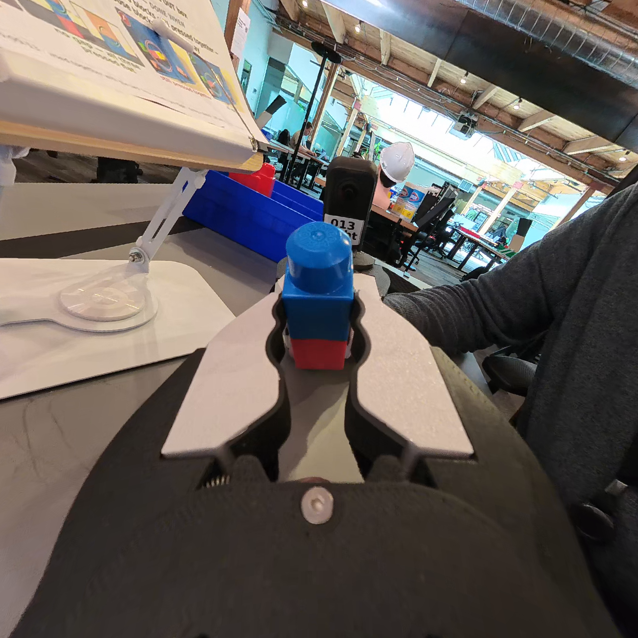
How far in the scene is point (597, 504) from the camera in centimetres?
25.0

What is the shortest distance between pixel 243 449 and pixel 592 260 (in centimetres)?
45.1

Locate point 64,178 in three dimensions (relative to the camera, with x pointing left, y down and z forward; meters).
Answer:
(1.937, -1.068, 2.041)

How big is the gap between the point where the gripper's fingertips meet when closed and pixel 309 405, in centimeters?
15.1

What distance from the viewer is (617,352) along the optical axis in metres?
0.272

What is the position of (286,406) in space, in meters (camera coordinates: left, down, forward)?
(0.009, 0.025, 0.077)

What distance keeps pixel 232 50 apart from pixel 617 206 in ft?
15.667

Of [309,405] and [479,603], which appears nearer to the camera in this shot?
[479,603]

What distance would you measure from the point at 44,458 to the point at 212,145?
0.230m

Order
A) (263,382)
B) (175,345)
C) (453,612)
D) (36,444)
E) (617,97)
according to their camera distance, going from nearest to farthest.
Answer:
(453,612) → (263,382) → (36,444) → (175,345) → (617,97)

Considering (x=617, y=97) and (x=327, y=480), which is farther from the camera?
(x=617, y=97)

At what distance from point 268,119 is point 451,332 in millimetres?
3701

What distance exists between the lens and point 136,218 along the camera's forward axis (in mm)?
424

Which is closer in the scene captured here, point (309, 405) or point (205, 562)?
point (205, 562)

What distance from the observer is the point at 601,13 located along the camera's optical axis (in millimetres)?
2692

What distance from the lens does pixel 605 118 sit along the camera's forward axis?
311.8 cm

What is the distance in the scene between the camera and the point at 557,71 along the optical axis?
299.3 cm

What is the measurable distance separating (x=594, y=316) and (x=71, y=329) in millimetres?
523

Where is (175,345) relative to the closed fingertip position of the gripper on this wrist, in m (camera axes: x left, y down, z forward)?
(0.134, 0.035, 0.107)

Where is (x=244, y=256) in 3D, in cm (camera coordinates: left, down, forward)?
(13.0, -11.0, 46.8)

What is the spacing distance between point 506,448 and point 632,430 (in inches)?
12.32

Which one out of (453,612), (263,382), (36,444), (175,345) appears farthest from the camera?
(175,345)

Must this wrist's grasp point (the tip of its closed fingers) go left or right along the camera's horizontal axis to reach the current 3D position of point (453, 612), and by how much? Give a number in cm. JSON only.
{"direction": "right", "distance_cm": 1.9}

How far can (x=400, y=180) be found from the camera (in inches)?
63.83

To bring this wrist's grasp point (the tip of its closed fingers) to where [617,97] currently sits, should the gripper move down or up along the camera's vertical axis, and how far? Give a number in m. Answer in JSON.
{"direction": "up", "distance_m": 2.431}

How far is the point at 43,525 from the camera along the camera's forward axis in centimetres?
13.2

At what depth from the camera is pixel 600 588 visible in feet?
0.796
